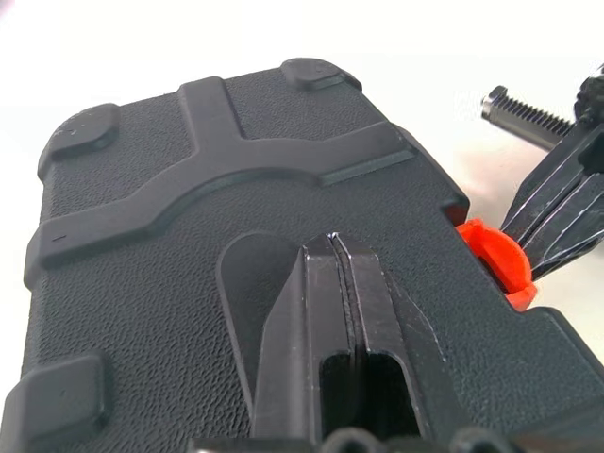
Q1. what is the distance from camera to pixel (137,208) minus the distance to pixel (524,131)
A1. -3.3cm

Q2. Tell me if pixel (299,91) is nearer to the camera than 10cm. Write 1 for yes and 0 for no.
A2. 0

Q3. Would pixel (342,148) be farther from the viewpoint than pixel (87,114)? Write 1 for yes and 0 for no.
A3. 0

